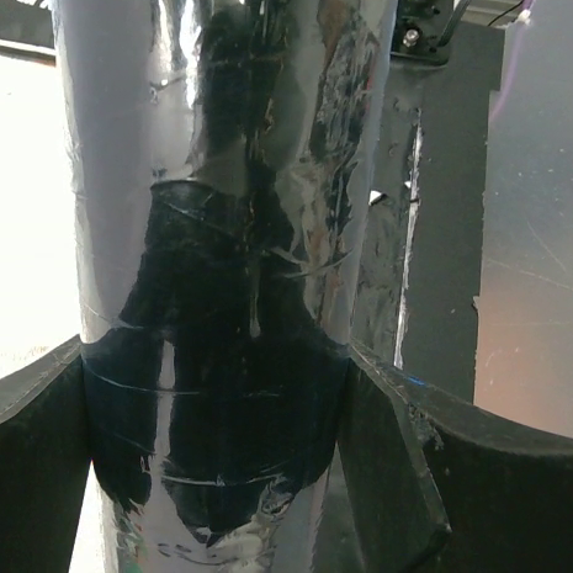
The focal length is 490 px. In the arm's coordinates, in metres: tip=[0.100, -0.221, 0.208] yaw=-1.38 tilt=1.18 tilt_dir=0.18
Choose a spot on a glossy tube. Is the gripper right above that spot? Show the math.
Glossy tube: pixel (221, 228)
Going straight down, the gripper lands at: (217, 340)
Gap right in the picture ≈ 0.000 m
Gap up in the picture ≈ 0.005 m
Picture right, in the arm's axes = (cos(yaw), sin(yaw)) = (cos(-1.38), sin(-1.38)) = (0.190, -0.982)
Picture up, in the arm's axes = (-sin(yaw), cos(yaw)) = (0.982, 0.190)
Move = gap right · picture right + gap up · picture up = 0.000 · (0.190, -0.982) + 0.005 · (0.982, 0.190) = (0.005, 0.001) m
Target = tip + move = (0.100, -0.221) + (0.005, 0.001) = (0.105, -0.220) m
Length of the move = √(0.005² + 0.001²) = 0.005 m
Lined up (within 0.02 m)? 0.005 < 0.02, so yes
